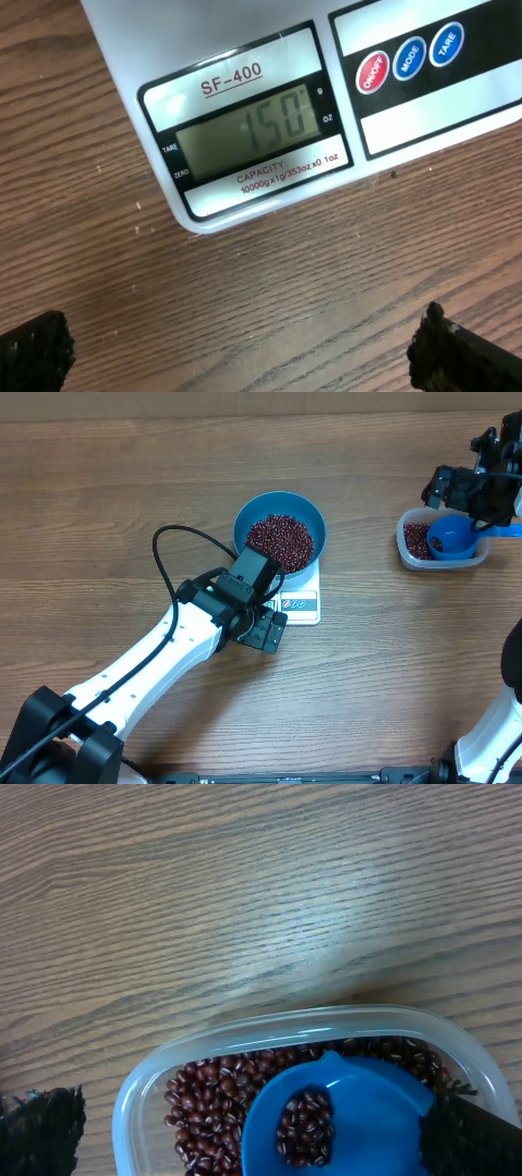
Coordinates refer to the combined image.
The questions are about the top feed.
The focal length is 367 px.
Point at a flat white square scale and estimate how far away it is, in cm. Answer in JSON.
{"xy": [225, 33], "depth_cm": 12.8}
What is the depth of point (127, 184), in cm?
15.8
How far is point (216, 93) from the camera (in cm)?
13.3
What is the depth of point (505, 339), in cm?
17.8
